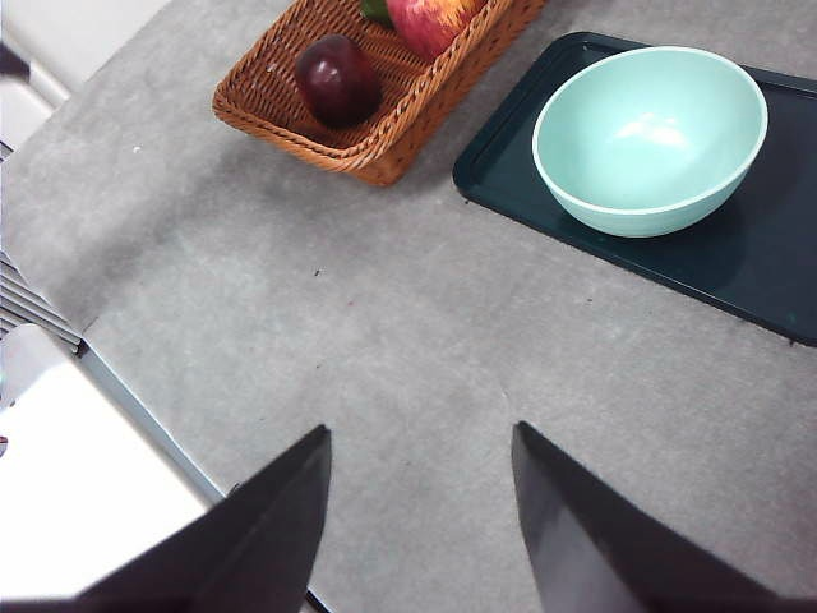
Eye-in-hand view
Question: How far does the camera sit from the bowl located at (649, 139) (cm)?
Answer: 37.1 cm.

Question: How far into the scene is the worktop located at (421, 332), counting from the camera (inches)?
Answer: 14.7 in.

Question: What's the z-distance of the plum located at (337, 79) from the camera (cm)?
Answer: 44.1 cm.

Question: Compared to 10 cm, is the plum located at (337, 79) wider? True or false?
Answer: False.

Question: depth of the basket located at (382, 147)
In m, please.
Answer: 0.379 m.

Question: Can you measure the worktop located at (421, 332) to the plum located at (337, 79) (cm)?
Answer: 21.2 cm.

